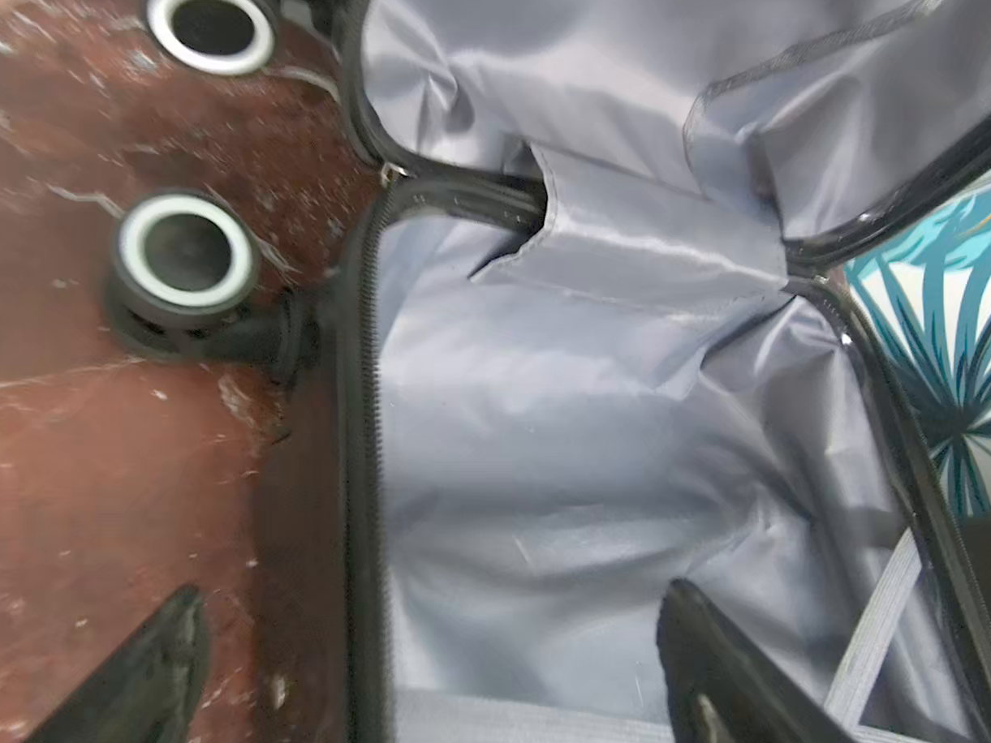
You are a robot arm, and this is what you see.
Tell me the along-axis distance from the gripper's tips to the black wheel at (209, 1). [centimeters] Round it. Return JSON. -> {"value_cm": 18}
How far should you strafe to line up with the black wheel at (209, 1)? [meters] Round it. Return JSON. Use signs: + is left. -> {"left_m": 0.09}
